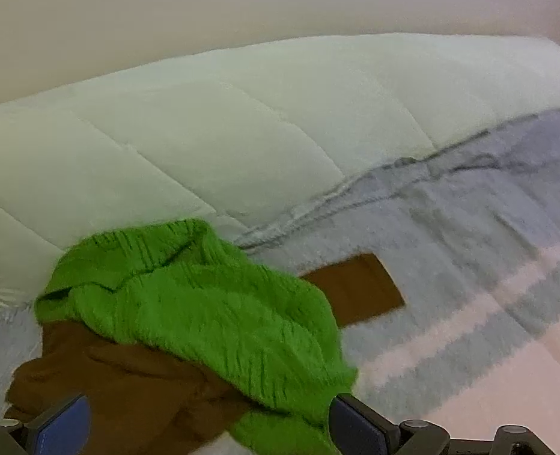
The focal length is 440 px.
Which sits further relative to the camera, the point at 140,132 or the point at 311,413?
the point at 140,132

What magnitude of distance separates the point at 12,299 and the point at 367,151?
618 millimetres

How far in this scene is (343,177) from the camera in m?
0.728

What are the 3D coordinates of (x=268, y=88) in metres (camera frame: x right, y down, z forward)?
(-0.012, -0.208, 0.640)

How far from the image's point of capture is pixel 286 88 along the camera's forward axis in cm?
65.1

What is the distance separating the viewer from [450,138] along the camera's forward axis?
822 mm

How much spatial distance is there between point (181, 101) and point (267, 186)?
178 mm

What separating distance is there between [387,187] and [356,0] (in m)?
0.368

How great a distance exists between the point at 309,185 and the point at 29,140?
0.419 metres

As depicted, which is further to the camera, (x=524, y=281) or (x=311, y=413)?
(x=524, y=281)

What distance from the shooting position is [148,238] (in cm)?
59.4

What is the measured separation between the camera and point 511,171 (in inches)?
31.16

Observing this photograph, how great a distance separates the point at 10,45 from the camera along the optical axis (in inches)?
21.00

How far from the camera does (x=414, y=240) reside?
648 millimetres

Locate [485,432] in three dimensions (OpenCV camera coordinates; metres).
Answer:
(0.247, 0.220, 0.434)

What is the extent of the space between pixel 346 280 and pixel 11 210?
18.69 inches

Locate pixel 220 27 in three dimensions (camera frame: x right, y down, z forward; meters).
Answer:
(-0.084, -0.334, 0.682)

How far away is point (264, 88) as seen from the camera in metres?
0.638

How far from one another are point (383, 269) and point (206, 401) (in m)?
0.312

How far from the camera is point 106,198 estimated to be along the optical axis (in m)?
0.582

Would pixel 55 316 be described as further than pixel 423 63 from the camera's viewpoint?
No
